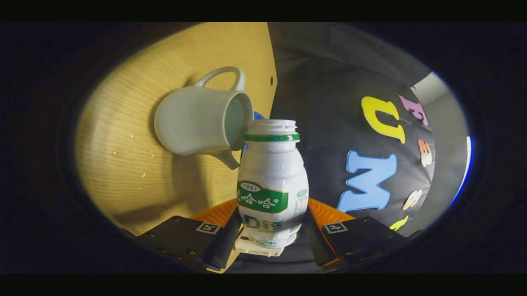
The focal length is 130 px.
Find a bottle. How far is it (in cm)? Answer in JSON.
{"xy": [273, 188], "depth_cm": 8.1}
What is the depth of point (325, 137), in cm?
48.4
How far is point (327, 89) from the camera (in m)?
0.50
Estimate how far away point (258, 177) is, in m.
0.08
